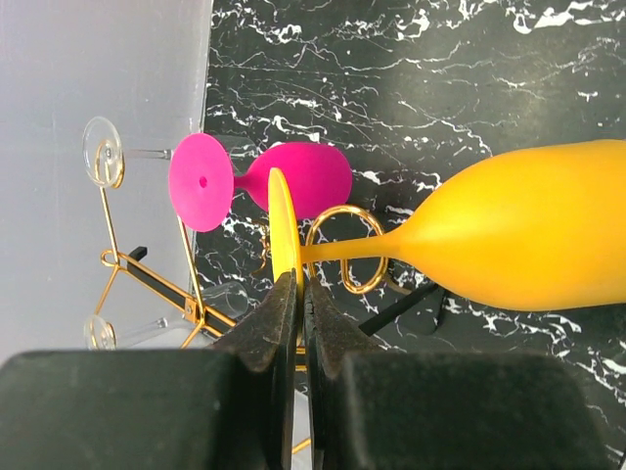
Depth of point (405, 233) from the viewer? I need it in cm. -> Around 17.0 cm.
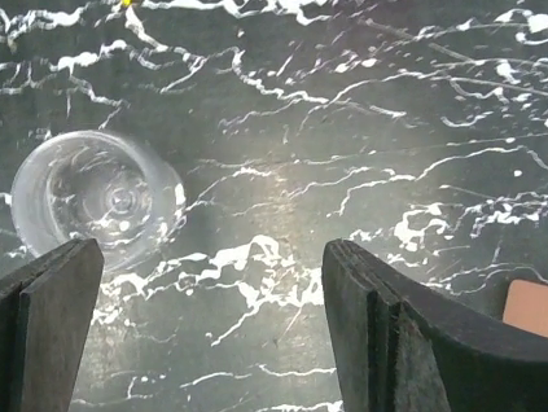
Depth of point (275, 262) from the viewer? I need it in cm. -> Around 38.9 cm.
